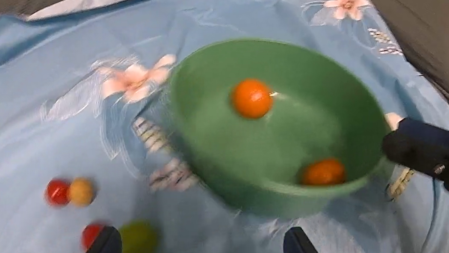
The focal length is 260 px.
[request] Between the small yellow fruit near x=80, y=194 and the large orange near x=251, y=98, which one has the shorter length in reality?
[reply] the small yellow fruit
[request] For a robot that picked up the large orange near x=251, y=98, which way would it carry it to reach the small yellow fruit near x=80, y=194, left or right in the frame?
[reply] left
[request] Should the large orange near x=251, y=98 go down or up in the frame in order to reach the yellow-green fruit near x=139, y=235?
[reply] down
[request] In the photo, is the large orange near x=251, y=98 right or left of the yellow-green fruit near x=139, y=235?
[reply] right
